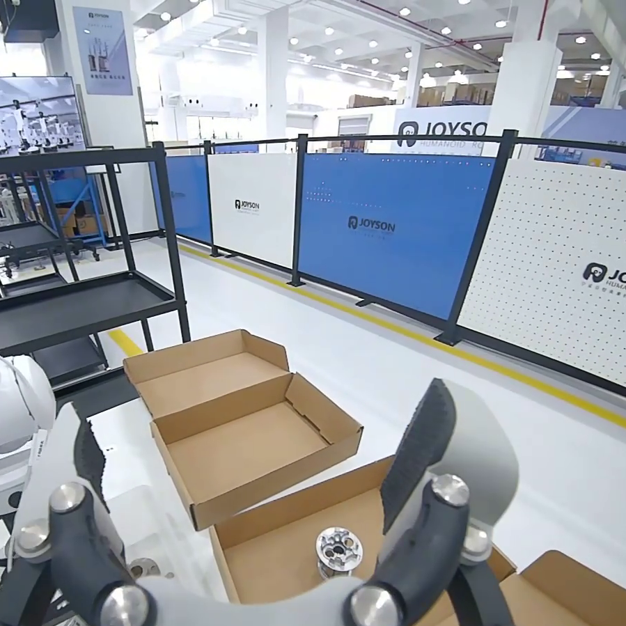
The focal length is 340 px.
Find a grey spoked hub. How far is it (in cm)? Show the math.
Pixel: (339, 547)
Endpoints: (317, 554), (363, 549)
Size in pixels = √((363 − 317)² + (554 − 549)²) = 46 px
True size ≈ 5.9 cm
Distance = focal length × true size / size in pixels = 340 × 5.9 / 46 = 43.6 cm
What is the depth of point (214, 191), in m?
3.00
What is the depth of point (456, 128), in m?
4.11
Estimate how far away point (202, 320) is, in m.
2.05
